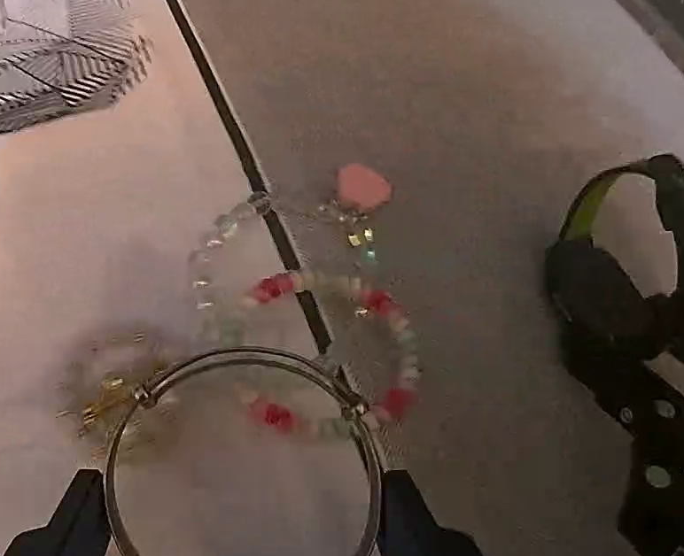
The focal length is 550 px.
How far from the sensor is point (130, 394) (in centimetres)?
13.2

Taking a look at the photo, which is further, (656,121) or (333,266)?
(656,121)

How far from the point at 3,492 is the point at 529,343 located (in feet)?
0.543

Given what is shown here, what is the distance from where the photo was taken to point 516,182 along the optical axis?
216mm

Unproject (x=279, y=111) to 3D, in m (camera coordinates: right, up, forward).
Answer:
(-0.022, 0.063, 0.199)

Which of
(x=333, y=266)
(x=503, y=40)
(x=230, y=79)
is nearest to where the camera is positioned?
(x=333, y=266)

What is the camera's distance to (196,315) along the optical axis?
14.9cm

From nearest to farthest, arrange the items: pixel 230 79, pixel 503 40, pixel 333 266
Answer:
pixel 333 266, pixel 230 79, pixel 503 40

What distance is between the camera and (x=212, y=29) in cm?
21.8

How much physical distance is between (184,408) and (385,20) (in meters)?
0.214

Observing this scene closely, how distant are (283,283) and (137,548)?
8.5cm

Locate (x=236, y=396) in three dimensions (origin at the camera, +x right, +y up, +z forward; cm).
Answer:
(-2.8, -3.1, 14.0)

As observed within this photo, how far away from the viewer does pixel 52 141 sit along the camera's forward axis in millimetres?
166

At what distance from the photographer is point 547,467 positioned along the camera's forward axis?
0.513ft

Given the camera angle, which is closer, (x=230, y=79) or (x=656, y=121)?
(x=230, y=79)

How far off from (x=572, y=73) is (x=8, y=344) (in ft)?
0.997

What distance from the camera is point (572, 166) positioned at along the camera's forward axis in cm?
23.5

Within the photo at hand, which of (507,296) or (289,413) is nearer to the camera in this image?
(289,413)

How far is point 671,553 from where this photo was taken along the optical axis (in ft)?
0.314

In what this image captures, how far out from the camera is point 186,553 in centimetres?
11.6

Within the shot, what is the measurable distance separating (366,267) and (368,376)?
0.036 meters

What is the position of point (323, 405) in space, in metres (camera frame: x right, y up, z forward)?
(-0.005, -0.034, 0.146)

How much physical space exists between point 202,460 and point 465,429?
77 mm
